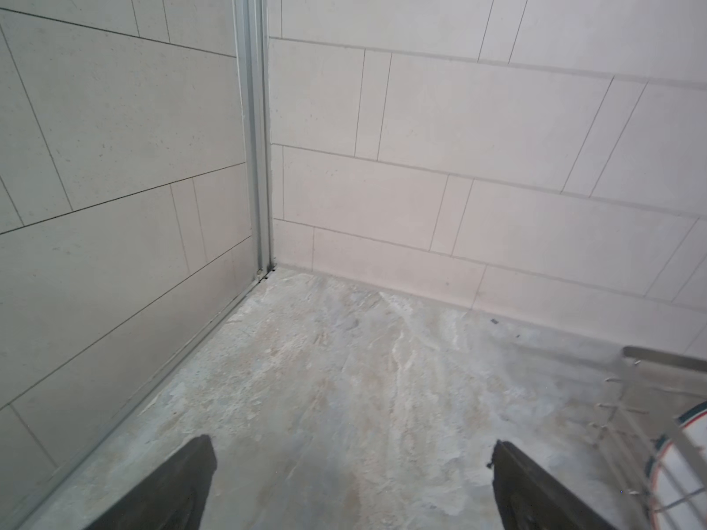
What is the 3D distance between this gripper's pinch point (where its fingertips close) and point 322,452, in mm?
208

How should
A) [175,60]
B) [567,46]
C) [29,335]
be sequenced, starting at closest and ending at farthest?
[29,335] → [175,60] → [567,46]

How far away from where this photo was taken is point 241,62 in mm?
440

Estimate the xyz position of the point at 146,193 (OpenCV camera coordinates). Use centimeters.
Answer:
(-23.1, -7.3, 33.3)

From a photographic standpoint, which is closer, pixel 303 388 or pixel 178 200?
pixel 303 388

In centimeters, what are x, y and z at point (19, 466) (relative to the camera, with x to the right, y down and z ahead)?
(-29.0, 16.3, 24.4)

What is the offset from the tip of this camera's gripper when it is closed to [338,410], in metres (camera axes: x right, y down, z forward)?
(-0.015, 0.089, 0.215)

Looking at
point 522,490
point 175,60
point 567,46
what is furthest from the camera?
point 567,46

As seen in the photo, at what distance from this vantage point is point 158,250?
36.0cm

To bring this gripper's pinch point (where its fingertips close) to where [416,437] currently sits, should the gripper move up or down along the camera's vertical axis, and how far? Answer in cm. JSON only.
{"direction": "down", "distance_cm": 10.9}

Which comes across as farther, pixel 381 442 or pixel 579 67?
pixel 579 67

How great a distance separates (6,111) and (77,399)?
0.790 feet

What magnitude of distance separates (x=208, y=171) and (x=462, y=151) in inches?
14.37

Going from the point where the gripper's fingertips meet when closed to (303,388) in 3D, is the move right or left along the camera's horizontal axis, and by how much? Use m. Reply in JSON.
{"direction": "left", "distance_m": 0.055}

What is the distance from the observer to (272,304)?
0.452 m

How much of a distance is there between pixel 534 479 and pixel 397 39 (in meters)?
0.472

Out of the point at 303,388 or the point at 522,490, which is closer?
the point at 522,490

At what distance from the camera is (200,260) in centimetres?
43.3

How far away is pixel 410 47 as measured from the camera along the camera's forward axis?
1.346ft

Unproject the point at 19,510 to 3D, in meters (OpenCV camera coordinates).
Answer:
(-0.287, 0.197, 0.239)

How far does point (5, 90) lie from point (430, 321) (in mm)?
485

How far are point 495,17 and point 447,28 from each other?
55 millimetres

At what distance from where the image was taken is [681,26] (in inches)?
13.52

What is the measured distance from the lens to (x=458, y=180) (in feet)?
1.514

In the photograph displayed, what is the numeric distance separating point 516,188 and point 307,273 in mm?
370

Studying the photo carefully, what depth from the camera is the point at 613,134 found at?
15.53 inches

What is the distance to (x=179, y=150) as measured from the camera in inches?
14.44
